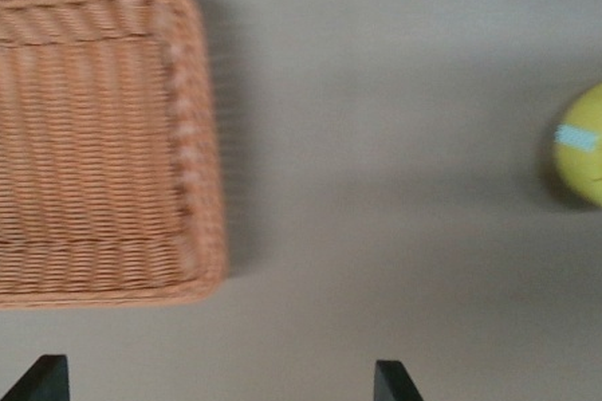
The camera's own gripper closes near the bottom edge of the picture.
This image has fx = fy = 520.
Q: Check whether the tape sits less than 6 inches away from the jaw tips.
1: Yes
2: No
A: 2
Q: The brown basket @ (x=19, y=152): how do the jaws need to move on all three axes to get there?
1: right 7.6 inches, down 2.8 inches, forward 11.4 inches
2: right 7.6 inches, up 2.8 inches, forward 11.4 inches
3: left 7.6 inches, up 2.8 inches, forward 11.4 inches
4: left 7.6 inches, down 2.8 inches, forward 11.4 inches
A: 3
